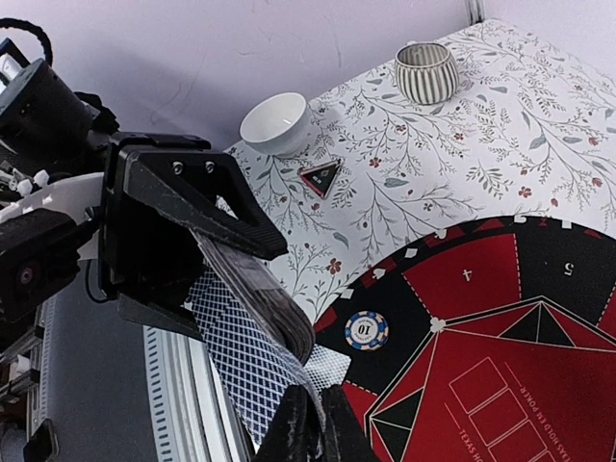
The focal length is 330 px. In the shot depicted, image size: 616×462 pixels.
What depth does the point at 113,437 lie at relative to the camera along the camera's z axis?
1.176 ft

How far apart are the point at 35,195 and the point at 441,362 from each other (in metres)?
0.329

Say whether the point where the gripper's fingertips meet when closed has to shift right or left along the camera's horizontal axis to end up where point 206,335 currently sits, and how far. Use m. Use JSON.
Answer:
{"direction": "left", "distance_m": 0.049}

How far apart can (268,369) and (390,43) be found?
705mm

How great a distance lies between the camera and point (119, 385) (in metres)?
0.407

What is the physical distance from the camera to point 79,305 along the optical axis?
1.826 ft

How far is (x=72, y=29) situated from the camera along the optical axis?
15.79 inches

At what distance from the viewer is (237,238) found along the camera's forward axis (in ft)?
0.424

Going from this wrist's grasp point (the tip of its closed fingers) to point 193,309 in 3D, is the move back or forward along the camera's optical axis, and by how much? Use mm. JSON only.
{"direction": "forward", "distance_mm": 65}

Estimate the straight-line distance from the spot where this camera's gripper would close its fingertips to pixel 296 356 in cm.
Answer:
2.0

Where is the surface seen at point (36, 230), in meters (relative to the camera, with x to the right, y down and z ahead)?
(-0.106, 0.001, 0.096)

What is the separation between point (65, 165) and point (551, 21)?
0.736 metres

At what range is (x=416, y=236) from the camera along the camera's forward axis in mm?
361

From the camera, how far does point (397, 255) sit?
356 mm

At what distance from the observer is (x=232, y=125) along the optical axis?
0.656 m

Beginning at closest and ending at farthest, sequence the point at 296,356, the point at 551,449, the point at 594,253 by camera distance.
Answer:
1. the point at 296,356
2. the point at 551,449
3. the point at 594,253

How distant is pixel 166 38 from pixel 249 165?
11.31 inches

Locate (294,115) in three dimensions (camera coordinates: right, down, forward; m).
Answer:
(-0.025, -0.184, 0.513)

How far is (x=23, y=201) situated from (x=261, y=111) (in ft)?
1.530

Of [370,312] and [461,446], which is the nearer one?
[461,446]

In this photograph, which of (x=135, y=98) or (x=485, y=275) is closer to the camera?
(x=485, y=275)

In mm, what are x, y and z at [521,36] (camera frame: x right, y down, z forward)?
(422, -385, 481)

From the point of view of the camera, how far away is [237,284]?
0.341 feet

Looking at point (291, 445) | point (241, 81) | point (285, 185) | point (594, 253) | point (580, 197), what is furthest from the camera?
point (241, 81)

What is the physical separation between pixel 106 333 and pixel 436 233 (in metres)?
0.544

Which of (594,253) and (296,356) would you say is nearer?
(296,356)

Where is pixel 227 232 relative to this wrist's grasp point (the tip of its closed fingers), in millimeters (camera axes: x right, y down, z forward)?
(-34, -51, 36)
